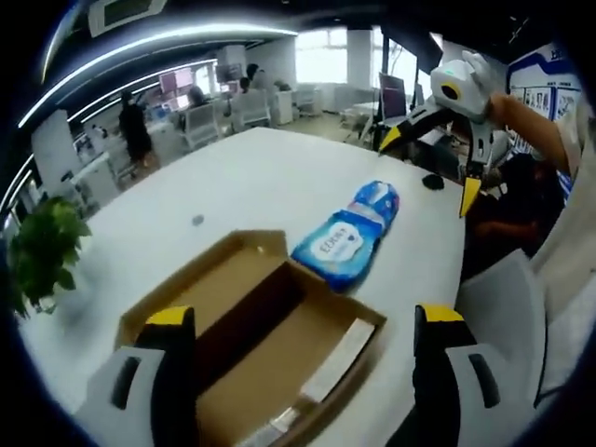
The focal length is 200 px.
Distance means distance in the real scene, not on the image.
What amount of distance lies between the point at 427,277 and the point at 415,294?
54 mm

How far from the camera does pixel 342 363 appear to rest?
6.96 inches

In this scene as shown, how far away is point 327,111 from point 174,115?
3756 mm

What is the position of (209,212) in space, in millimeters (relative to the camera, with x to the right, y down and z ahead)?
(-259, -25, 486)

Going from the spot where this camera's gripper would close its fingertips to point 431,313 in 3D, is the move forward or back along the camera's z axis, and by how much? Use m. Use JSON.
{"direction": "back", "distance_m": 0.042}

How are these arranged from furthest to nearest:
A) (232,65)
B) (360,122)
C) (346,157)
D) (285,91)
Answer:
(285,91) → (232,65) → (360,122) → (346,157)

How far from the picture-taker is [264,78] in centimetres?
261.4

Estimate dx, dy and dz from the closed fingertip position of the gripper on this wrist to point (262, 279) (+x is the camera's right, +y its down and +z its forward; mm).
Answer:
(-53, 24, 116)

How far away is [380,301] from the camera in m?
0.298

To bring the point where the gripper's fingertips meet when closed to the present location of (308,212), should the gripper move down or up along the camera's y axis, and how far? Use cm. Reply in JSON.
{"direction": "up", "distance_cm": 7.2}

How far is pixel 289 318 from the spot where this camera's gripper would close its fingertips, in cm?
18.7

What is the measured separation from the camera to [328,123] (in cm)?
397.8

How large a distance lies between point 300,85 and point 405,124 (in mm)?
4926

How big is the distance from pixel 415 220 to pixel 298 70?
5.682 m

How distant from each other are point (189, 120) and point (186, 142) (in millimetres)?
313

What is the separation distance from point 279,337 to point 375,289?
181mm

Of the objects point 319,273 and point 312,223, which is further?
point 312,223

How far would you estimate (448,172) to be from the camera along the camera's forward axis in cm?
119.0

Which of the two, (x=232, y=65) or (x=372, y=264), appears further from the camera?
(x=232, y=65)

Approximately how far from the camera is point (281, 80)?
3.892 metres

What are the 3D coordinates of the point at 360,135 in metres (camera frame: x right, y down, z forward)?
(0.725, -1.130, 2.334)

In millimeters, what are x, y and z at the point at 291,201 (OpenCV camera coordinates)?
(-35, -53, 512)

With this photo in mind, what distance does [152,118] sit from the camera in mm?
2958

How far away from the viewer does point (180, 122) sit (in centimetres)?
210.9

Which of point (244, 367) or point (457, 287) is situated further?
point (457, 287)

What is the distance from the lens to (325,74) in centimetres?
405.3

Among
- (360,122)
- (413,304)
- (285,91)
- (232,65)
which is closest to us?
(413,304)
